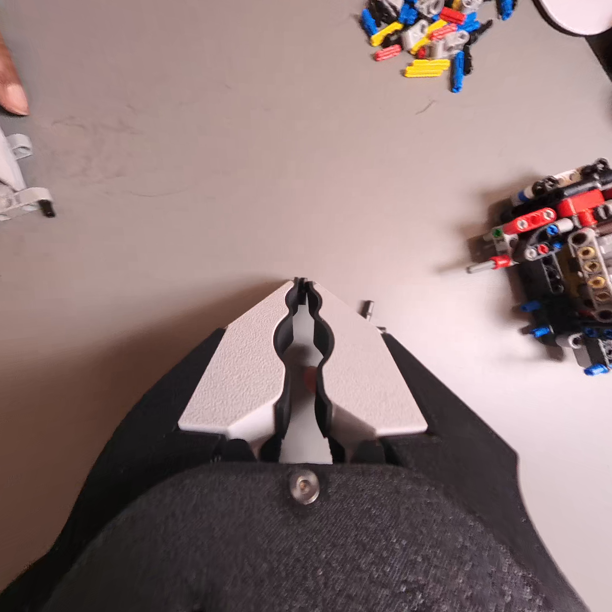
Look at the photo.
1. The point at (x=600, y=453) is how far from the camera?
About 15.9 centimeters
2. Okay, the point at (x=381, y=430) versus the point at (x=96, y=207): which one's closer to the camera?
The point at (x=381, y=430)
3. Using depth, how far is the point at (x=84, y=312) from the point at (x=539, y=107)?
About 31.5 centimeters
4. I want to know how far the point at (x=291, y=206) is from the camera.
About 15.9 centimeters
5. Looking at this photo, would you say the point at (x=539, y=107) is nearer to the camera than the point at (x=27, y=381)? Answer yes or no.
No
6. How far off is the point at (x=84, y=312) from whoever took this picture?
About 14.8 centimeters
